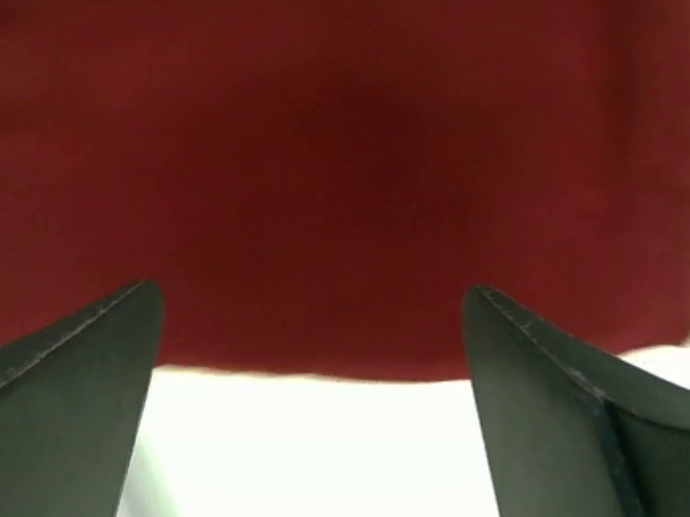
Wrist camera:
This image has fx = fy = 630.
if the hand moves 0.059 m straight ahead, does it still fall short of the maroon cloth @ (317, 80)
=> yes
